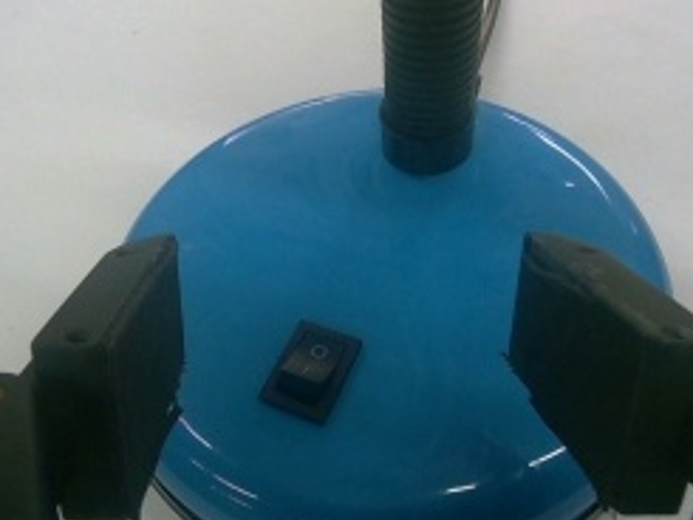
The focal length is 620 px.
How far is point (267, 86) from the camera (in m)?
0.237
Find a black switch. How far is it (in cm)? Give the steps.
Location: (304, 385)
Opposite edges: (292, 410), (330, 331)
Size in pixels = sqrt((330 - 292)^2 + (410 - 331)^2) = 88 px
True size: about 1.9 cm
Depth = focal length * true size / size in pixels = 620 * 1.9 / 88 = 13.4 cm
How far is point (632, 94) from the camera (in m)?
0.209
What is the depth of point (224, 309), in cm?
14.4
